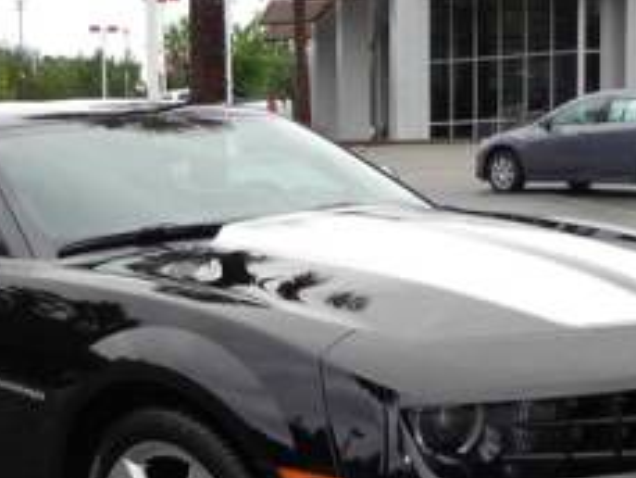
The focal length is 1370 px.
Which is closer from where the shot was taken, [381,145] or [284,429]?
[284,429]

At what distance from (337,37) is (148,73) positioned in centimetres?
3227

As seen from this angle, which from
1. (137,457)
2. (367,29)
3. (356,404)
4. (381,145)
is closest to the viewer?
(356,404)

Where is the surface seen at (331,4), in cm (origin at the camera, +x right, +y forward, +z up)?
(52, 5204, 878)

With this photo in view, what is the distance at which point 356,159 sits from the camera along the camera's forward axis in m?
4.90

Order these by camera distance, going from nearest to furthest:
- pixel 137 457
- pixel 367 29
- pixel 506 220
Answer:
pixel 137 457 < pixel 506 220 < pixel 367 29

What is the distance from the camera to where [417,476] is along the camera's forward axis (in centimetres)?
258

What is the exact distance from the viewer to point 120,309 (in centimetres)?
315

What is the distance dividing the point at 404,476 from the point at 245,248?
1.10m

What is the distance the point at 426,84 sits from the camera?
4110 cm

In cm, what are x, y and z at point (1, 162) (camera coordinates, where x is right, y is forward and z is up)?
(-90, 390, 22)

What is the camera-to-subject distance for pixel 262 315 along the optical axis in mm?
2888

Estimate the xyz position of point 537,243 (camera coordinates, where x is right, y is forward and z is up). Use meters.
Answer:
(0.59, 3.69, -0.01)

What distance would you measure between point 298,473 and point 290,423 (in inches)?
3.9

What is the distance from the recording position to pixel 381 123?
150ft

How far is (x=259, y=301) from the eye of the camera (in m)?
2.98

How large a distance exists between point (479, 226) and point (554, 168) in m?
15.4

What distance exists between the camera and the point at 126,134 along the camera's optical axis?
14.0 ft

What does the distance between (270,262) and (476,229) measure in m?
0.80

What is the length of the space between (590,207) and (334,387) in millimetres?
14662

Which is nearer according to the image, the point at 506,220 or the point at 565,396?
the point at 565,396

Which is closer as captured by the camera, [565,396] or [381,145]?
[565,396]

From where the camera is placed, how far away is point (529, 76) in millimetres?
41219
